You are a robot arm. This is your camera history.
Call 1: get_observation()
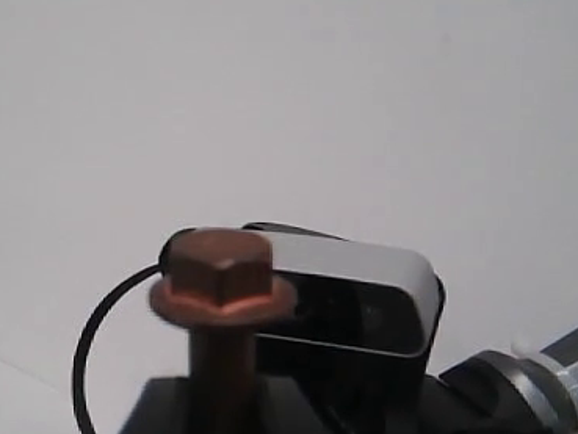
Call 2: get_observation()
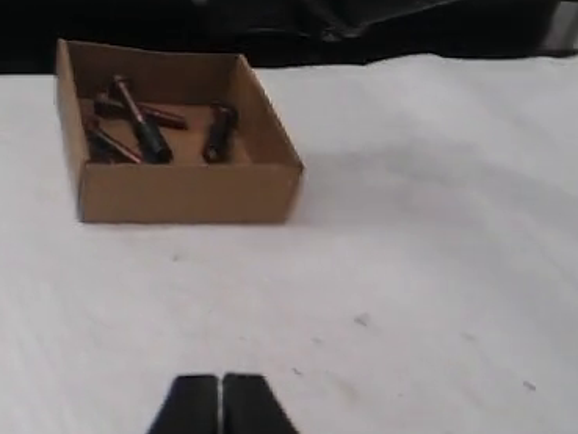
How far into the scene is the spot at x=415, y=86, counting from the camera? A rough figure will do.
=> 77 cm
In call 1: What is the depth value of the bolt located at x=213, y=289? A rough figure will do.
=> 10 cm
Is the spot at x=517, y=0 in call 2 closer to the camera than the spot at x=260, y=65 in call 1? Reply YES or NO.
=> NO
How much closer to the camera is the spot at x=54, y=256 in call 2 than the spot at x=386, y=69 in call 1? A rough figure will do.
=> 27 cm
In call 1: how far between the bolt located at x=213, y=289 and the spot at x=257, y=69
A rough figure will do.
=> 66 cm
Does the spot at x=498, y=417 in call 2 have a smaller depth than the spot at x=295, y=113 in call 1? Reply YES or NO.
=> YES
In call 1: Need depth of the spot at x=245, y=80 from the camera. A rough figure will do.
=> 75 cm
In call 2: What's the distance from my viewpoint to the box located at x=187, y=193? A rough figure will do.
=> 50 cm
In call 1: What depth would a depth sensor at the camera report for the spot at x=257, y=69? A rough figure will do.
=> 74 cm
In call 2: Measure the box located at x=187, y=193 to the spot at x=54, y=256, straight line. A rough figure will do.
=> 9 cm
